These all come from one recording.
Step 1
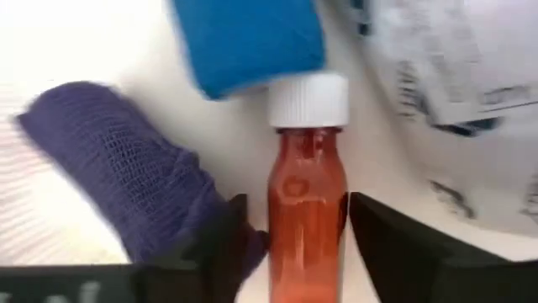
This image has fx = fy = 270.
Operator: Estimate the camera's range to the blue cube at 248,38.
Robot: 74 mm
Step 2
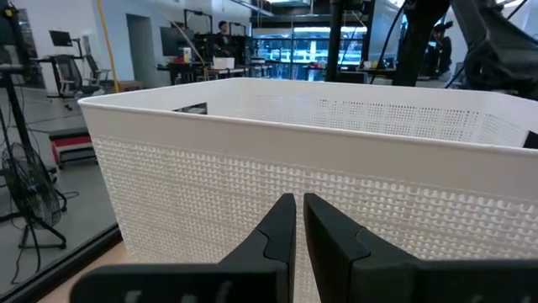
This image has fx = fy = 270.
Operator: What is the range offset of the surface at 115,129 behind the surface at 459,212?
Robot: 60 mm
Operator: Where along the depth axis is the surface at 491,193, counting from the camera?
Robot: 124 mm
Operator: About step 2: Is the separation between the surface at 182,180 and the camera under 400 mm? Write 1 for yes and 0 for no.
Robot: 1
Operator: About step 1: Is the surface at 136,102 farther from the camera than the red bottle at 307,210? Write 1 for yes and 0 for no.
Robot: 1
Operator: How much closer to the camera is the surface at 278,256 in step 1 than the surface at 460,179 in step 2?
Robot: 30 mm
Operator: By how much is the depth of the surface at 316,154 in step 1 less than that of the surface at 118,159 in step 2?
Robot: 113 mm
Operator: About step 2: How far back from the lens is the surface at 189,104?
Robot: 327 mm
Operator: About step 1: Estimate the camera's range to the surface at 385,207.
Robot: 89 mm
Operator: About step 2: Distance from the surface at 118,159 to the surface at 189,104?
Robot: 140 mm
